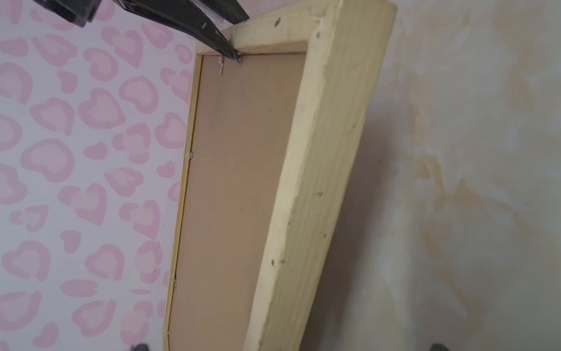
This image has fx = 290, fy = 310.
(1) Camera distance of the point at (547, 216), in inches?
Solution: 4.4 inches.
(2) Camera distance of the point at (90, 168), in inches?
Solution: 21.2 inches.
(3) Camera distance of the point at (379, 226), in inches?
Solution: 7.0 inches.
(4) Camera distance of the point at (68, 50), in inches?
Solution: 21.7 inches.
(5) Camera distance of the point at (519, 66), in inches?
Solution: 5.3 inches.
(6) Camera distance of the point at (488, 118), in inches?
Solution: 5.5 inches.
